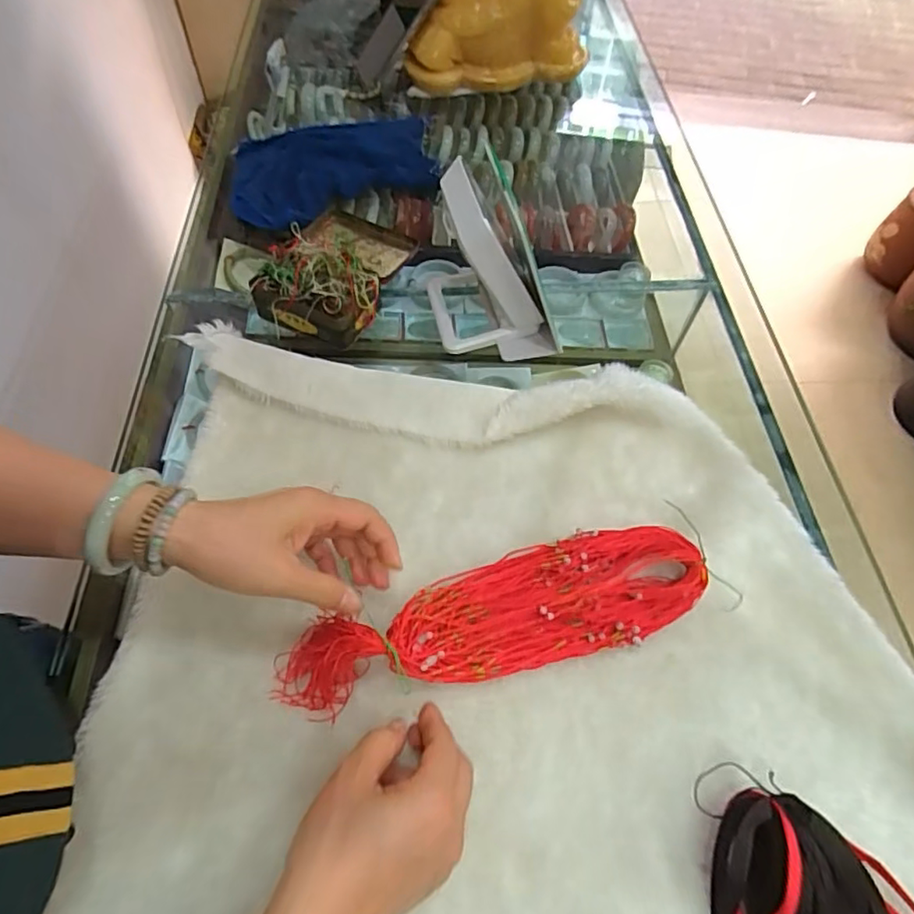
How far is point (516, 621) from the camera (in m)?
0.371
